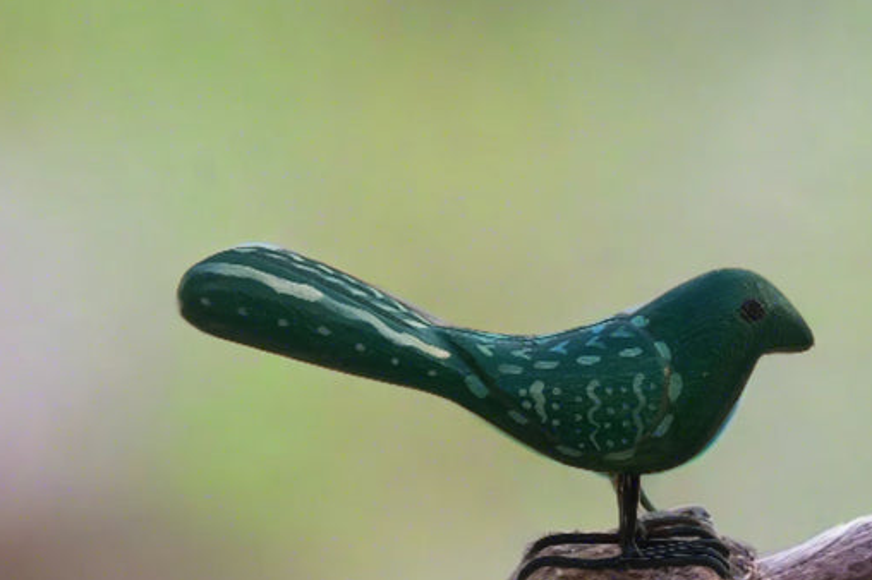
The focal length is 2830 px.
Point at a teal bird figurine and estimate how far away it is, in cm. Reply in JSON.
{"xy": [534, 381], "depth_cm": 43.5}
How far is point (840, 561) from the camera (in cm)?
45.8
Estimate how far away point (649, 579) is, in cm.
44.3
